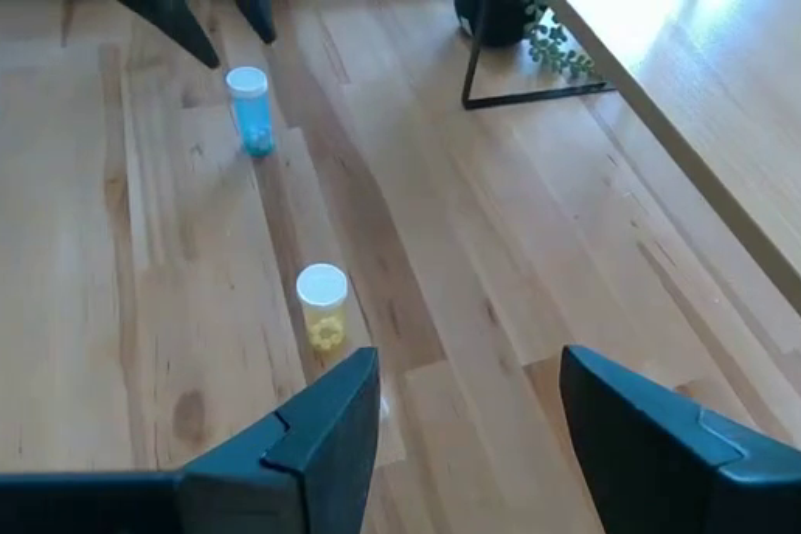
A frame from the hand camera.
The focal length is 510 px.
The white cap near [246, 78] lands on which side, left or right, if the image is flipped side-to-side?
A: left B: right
B
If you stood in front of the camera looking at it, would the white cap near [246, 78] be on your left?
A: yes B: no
B
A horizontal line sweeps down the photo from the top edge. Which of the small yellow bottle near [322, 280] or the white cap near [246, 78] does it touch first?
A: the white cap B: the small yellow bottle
A
